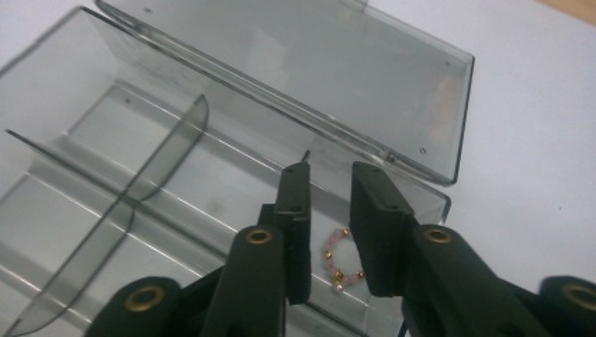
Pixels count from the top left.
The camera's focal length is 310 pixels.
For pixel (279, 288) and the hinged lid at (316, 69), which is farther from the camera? hinged lid at (316, 69)
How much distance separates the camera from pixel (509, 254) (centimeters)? 16.4
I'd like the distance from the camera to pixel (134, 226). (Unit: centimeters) 14.7
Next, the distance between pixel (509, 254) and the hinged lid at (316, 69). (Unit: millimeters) 151
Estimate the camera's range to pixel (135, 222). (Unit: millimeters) 147
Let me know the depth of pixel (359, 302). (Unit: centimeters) 14.5
